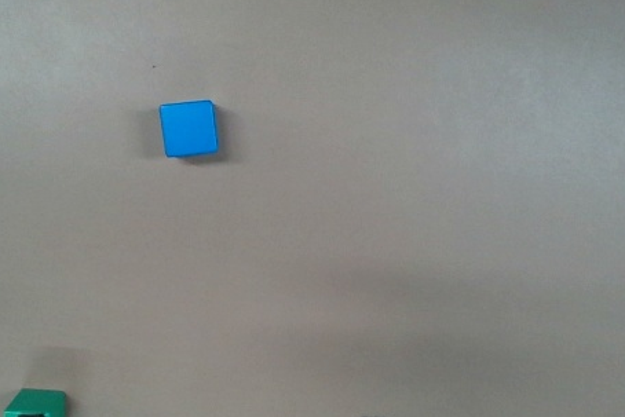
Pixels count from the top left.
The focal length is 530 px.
Q: How wide does the hand have to open to take the bright blue matte cube at (187,121) (cm)? Answer in a sentence.
A: It's about 4.9cm across.
Q: The bright blue matte cube at (187,121) from the green cube at (30,401), distance (cm)? Tell me briefly.
A: Just about 34.4cm.
Q: What depth would a depth sensor at the camera report for the green cube at (30,401) (cm)? Answer in a sentence.
A: Its depth is about 57.3cm.
